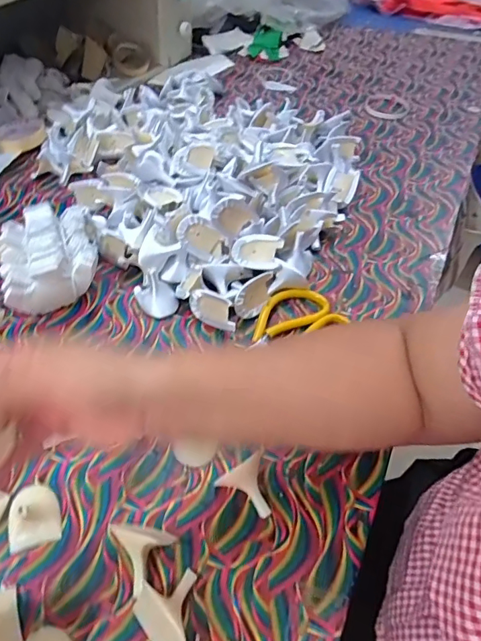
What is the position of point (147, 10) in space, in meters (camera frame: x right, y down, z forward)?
(-0.203, -0.661, 0.913)

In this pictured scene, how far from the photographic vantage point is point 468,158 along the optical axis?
2.567 ft

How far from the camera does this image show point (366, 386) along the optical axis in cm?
35.4

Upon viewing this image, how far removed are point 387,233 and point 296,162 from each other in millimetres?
159

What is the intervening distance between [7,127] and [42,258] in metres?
0.42

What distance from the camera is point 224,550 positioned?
1.235 ft

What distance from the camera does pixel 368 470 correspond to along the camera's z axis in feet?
1.38

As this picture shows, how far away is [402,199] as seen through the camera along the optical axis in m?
0.70

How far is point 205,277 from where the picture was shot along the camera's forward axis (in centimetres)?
54.1

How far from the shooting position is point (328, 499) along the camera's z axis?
0.41m

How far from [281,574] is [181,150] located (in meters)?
0.51

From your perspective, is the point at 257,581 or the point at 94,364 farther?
the point at 257,581

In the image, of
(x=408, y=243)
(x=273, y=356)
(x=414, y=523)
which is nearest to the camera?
(x=273, y=356)

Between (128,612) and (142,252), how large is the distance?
0.36 meters

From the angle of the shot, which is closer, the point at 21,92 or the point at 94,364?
the point at 94,364

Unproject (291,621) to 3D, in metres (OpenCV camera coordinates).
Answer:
(0.032, 0.216, 0.353)

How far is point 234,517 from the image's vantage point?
394 millimetres

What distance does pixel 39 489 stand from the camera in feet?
1.26

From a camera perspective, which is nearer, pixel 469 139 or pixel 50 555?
pixel 50 555

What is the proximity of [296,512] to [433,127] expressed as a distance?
730 millimetres

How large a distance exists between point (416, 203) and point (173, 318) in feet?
1.33

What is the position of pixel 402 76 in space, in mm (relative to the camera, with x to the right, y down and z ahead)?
(325, -514, 987)

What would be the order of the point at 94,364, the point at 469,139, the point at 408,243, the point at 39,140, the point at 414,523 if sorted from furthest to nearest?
the point at 469,139 > the point at 39,140 > the point at 408,243 > the point at 414,523 > the point at 94,364
